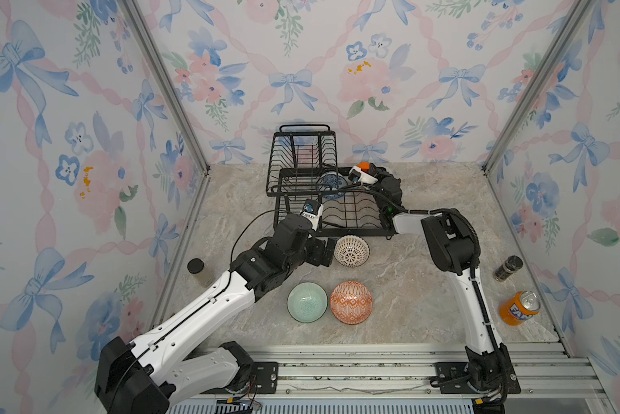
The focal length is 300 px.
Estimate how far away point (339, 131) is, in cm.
112.4
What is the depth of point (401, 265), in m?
0.955
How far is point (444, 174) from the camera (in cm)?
121.8
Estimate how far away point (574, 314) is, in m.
0.831
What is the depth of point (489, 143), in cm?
118.1
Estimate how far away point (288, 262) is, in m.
0.584
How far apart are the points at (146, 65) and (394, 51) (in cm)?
75.2
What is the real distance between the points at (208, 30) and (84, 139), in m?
0.458
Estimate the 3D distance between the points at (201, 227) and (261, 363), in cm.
50.5
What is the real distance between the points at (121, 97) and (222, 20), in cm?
34.7
